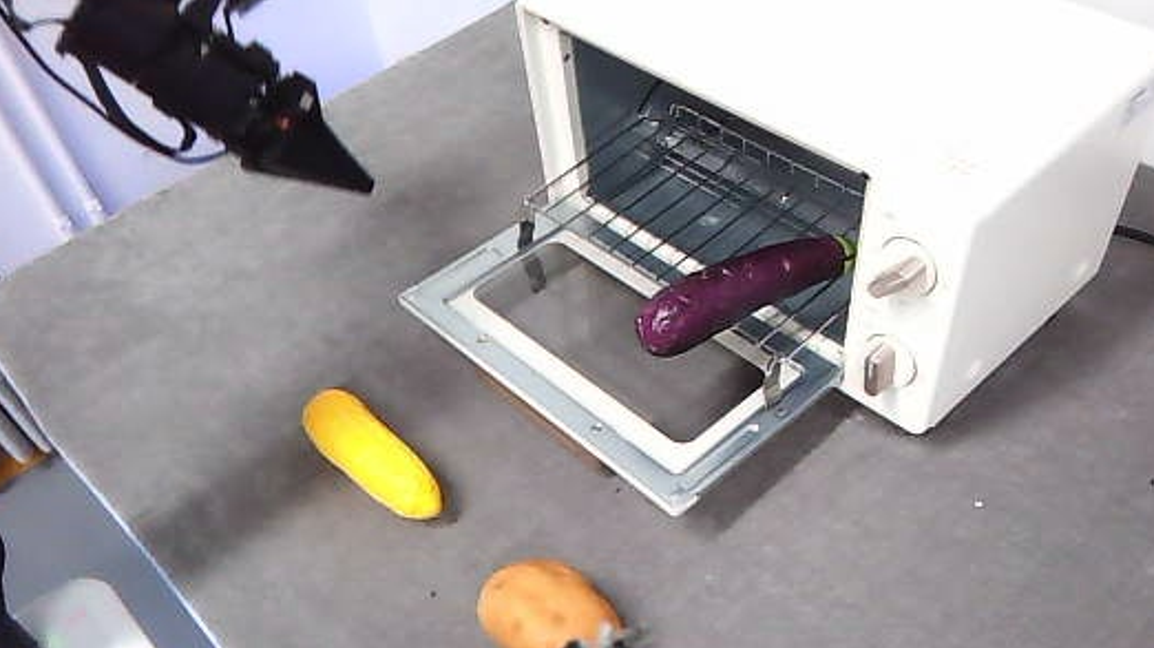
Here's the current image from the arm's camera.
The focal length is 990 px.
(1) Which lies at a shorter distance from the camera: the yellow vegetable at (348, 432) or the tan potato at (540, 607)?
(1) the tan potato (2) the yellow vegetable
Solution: (1) the tan potato
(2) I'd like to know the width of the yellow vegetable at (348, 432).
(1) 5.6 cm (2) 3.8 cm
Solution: (2) 3.8 cm
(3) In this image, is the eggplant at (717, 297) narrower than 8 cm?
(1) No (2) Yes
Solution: (2) Yes
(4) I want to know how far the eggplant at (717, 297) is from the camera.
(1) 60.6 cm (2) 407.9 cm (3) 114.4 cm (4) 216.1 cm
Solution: (1) 60.6 cm
